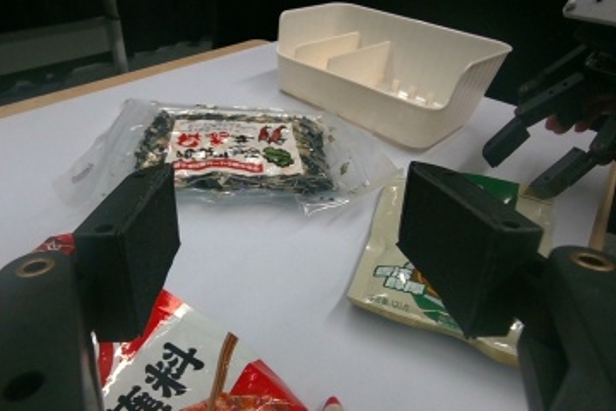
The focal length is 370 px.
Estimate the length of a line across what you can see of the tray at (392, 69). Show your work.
True size ≈ 23.5 cm
Edges: (278, 49), (477, 100)
Apparent size = sqrt((477 - 278)^2 + (100 - 49)^2) = 205 px
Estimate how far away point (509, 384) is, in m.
0.204
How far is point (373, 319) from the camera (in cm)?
23.0
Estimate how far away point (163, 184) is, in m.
0.096
